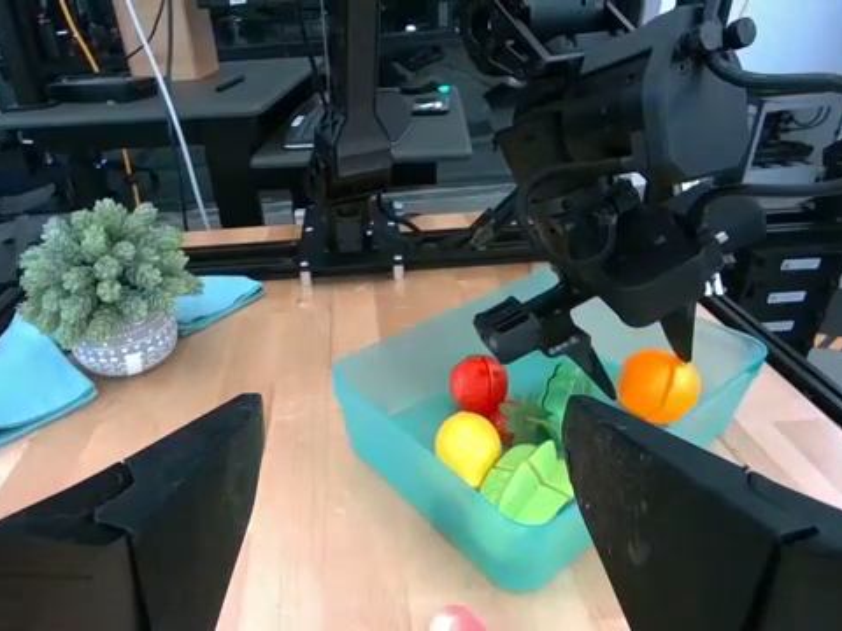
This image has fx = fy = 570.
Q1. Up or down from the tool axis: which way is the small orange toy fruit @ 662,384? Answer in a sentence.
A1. Shift down.

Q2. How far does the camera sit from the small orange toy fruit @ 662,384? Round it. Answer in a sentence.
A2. I'd estimate 38 centimetres.

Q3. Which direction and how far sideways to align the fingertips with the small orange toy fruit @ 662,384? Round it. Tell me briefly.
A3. 19 centimetres to the right, more or less.

